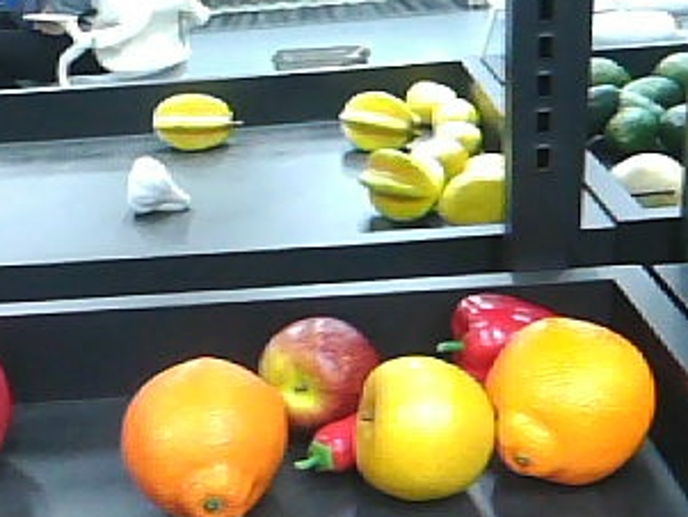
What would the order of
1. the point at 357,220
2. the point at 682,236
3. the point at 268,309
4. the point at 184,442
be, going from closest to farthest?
the point at 184,442
the point at 268,309
the point at 682,236
the point at 357,220

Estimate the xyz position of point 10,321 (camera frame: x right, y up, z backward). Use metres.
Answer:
(-0.234, -0.044, -0.776)

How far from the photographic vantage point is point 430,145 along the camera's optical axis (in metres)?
1.201

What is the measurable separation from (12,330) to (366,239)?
28.5 centimetres

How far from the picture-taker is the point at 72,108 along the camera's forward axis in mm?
1542

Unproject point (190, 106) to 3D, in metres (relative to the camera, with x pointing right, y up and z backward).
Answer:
(-0.197, 0.194, -1.452)

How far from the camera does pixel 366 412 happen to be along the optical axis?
0.649m

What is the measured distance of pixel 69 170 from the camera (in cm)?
140.4

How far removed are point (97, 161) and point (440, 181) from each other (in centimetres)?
52.1

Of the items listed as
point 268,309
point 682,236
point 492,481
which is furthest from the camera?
point 682,236

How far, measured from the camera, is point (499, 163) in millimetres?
1151

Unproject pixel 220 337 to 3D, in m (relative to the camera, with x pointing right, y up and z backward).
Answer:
(-0.087, -0.056, -0.790)

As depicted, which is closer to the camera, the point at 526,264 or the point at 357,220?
the point at 526,264

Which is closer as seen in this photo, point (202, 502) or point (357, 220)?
point (202, 502)

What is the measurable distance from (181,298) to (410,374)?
0.722ft

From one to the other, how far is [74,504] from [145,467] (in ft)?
0.277

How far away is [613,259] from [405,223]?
0.293 meters

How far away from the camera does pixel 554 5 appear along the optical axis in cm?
75.4

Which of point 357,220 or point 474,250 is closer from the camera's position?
point 474,250

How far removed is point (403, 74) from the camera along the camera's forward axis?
153.4 centimetres

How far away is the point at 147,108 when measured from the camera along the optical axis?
1545 millimetres

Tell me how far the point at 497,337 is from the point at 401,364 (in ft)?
0.341

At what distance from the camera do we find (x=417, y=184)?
1112mm
